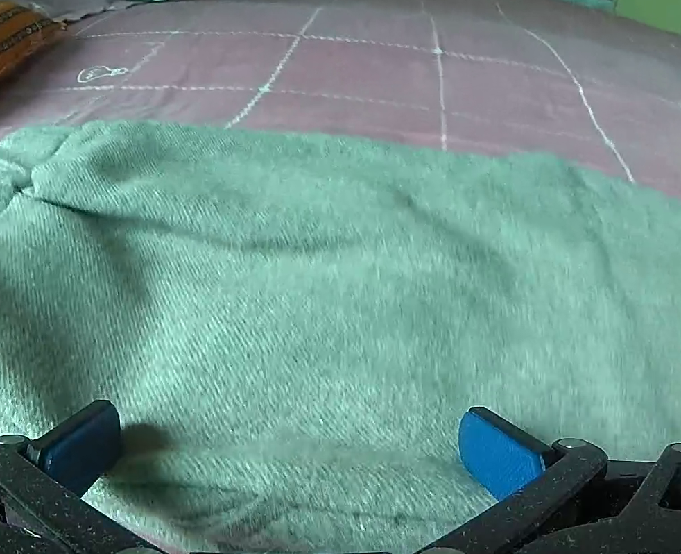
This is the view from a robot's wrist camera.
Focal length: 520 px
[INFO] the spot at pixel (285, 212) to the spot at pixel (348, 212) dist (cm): 3.0
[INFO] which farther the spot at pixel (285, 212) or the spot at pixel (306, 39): spot at pixel (306, 39)
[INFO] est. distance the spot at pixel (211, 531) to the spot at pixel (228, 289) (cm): 10.0
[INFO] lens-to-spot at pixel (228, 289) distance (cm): 20.2
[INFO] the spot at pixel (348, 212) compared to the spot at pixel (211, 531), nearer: spot at pixel (211, 531)
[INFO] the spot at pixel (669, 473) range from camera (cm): 7.8
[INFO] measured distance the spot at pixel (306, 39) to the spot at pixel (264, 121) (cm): 22.3
